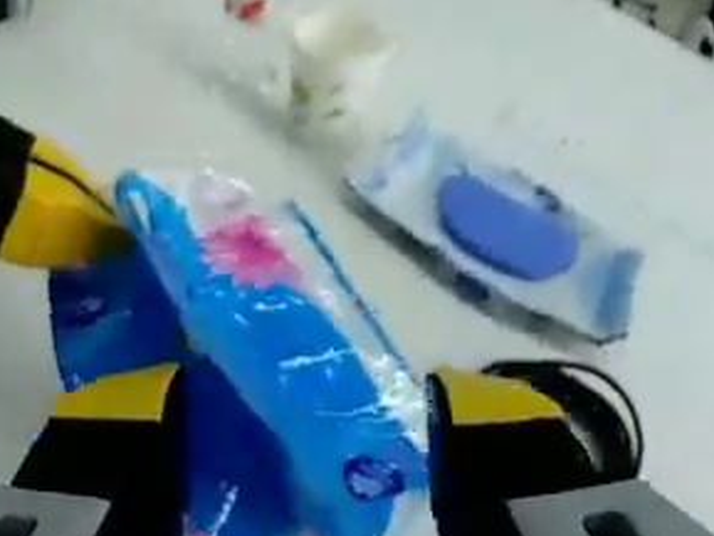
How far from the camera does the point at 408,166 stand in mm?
366

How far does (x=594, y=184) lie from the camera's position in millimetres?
418

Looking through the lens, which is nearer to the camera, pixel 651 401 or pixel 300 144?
pixel 651 401

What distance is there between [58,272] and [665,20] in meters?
3.08

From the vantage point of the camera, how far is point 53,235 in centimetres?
12.8

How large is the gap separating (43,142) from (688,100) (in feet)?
2.45

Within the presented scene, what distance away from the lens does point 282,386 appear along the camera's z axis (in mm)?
119

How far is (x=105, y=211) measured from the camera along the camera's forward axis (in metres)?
0.15

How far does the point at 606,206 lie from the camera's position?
0.40 meters

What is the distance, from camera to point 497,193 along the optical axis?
1.205 ft

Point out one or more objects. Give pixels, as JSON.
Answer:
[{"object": "black cable coil", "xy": [571, 403]}]

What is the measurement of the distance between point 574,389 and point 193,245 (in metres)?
0.23

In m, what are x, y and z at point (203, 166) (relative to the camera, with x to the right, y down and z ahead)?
(-0.103, -0.067, 0.339)

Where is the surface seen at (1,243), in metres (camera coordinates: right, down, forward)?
(-0.094, -0.002, 0.118)

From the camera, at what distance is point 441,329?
29.6 centimetres

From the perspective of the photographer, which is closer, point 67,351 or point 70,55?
point 67,351

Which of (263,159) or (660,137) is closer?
(263,159)

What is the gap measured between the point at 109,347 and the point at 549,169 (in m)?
0.38
